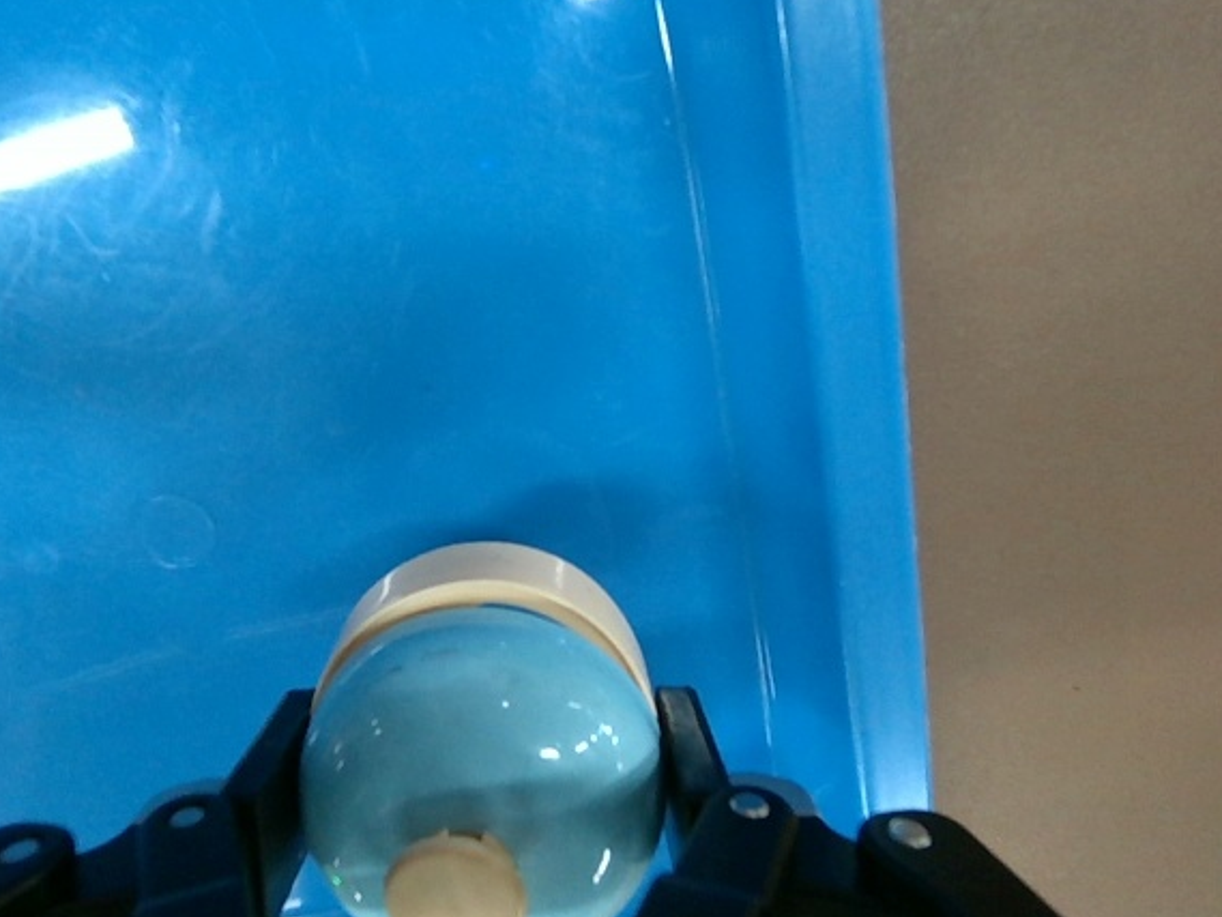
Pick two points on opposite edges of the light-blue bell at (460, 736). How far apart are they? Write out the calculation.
True size ≈ 5.5 cm
Opposite edges: (306, 736), (660, 736)
Size in pixels = 660 - 306 = 354 px
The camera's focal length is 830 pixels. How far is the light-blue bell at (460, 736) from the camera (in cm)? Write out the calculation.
Depth = focal length * true size / size in pixels = 830 * 5.5 / 354 = 12.9 cm
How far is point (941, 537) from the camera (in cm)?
17.6
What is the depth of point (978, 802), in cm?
20.1
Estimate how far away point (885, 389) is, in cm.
13.0
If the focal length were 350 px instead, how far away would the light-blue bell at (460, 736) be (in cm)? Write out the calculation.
Depth = focal length * true size / size in pixels = 350 * 5.5 / 354 = 5.4 cm
